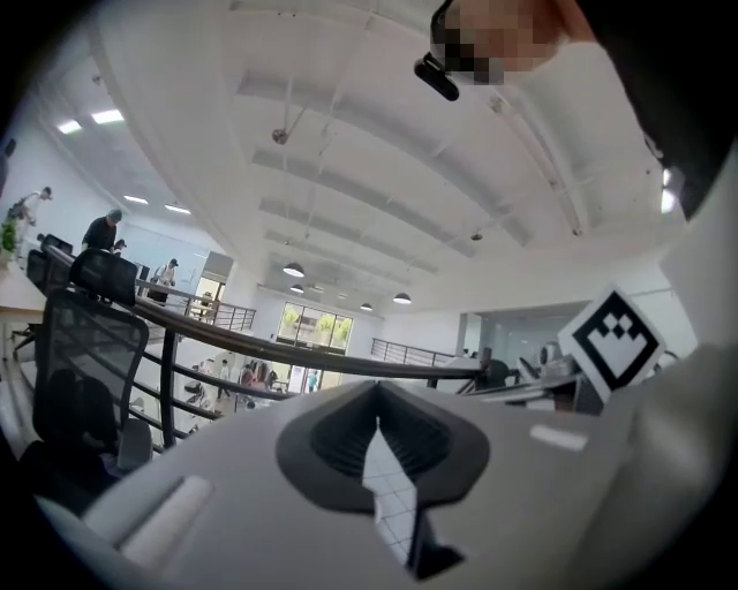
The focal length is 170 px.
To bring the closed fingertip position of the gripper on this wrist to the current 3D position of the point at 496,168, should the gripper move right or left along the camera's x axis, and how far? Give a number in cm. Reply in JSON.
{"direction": "right", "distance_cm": 181.0}

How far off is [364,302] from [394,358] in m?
2.528

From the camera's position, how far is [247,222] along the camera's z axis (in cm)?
365.8

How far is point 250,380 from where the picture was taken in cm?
534.2

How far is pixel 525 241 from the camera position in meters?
3.125

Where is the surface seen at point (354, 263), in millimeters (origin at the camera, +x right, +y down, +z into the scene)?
(-607, -1078, 5874)

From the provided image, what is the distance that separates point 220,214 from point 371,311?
5.757m

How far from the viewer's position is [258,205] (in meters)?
3.663

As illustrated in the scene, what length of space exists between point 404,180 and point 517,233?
2.632 meters

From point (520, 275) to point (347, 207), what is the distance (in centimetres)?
445.2

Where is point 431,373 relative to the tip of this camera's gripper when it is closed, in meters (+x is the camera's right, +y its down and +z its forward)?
(0.345, 0.419, 0.841)

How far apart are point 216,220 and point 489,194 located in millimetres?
4904

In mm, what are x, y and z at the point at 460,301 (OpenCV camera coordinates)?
(2551, 194, 4704)

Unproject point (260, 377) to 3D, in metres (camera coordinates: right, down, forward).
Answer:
(-4.277, 3.164, 5.586)

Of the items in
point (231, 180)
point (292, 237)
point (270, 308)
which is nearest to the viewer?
point (231, 180)

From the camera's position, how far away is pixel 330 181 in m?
2.929

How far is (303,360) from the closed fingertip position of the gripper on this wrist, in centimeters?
70.9

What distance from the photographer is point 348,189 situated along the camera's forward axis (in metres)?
3.062

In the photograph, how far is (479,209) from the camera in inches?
109.47

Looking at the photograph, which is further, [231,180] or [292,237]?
[292,237]

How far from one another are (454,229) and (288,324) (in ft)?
20.393

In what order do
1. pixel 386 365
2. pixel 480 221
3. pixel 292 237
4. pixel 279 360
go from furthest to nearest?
1. pixel 292 237
2. pixel 480 221
3. pixel 386 365
4. pixel 279 360

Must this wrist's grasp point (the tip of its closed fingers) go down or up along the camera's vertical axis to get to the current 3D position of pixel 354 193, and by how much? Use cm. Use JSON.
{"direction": "up", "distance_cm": 205.0}

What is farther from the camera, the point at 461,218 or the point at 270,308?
the point at 270,308

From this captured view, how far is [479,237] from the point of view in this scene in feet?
7.930

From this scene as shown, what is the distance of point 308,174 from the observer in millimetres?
2779

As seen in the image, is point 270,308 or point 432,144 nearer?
point 432,144
